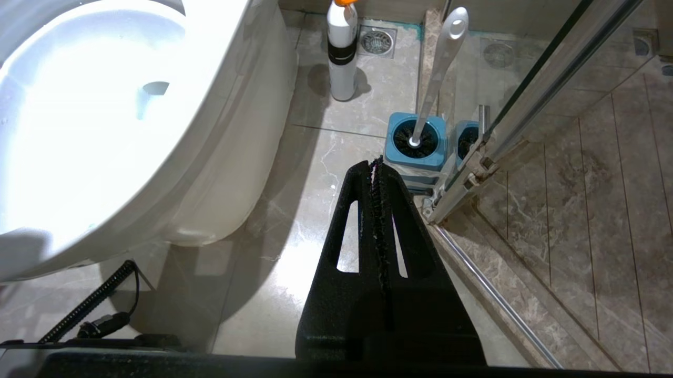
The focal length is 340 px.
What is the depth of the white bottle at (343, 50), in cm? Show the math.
Actual span ≈ 5.6 cm
Edge pixels: (328, 50), (356, 50)
Apparent span = 356 - 328 = 28 px
Distance from the camera = focal length * actual span / apparent span = 340 * 5.6 / 28 = 68.0 cm
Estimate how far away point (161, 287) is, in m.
0.680
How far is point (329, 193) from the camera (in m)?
0.737
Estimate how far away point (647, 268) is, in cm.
63.7
